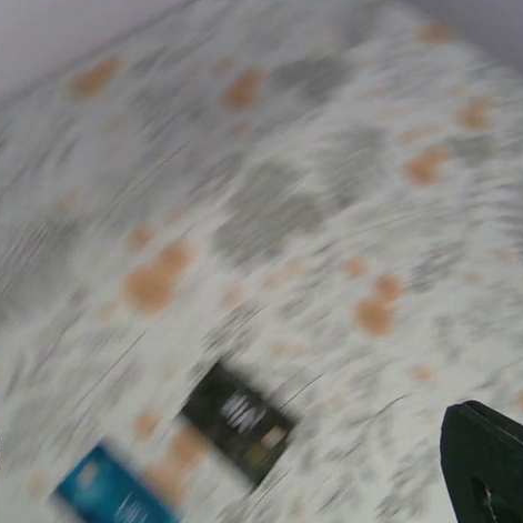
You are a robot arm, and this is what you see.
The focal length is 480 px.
Pulling the blue card at pixel [104, 492] to centre it in the picture: is the trailing edge its right or left side?
Answer: left
After a quarter turn clockwise, is the blue card at pixel [104, 492] below or above the black card at pixel [229, 411]?
Answer: above
